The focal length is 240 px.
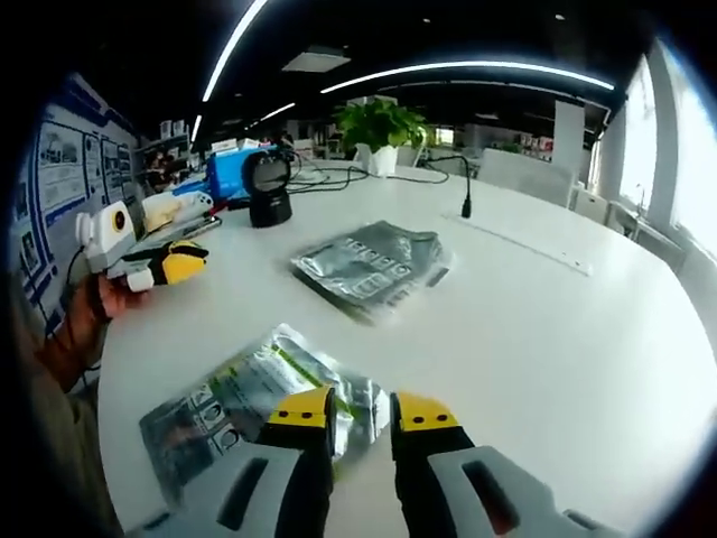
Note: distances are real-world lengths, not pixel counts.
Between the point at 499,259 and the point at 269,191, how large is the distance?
1.232 feet

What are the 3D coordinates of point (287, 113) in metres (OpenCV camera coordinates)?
(-2.082, -4.030, 4.585)

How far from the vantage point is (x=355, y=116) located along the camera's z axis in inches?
27.74

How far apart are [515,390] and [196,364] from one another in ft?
0.782

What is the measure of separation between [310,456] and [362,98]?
603.4cm

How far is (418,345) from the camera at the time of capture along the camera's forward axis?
0.550ft

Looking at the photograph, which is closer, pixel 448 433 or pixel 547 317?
pixel 448 433

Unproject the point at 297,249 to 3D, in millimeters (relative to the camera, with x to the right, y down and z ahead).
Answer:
(-99, -37, 306)

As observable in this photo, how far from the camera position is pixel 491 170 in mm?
897

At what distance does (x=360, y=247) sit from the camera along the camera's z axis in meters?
0.268

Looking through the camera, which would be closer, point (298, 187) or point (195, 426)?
point (195, 426)

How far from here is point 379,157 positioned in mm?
802

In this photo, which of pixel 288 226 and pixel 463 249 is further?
pixel 288 226

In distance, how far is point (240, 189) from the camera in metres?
0.622

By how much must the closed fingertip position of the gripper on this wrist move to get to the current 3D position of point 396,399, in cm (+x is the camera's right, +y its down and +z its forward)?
(-0.1, -0.3, -3.6)

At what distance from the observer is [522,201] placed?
612 mm

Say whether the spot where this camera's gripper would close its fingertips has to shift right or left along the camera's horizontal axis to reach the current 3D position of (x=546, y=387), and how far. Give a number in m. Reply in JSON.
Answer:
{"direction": "right", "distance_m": 0.113}

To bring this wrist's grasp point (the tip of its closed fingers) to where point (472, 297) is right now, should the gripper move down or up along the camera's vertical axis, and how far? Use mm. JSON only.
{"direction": "up", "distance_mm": 35}

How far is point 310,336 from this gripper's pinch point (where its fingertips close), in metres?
0.076

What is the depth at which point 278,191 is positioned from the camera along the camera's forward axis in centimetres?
37.4

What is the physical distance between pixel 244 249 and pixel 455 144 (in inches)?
213.09

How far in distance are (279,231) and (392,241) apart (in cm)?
19.7

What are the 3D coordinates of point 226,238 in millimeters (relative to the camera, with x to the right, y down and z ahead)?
(-251, -67, 354)

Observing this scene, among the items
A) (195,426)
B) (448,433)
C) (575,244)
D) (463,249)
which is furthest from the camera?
(575,244)

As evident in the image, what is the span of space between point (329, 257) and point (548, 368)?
234mm

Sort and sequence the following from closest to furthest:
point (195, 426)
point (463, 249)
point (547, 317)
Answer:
1. point (195, 426)
2. point (547, 317)
3. point (463, 249)

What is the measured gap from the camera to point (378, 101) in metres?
0.685
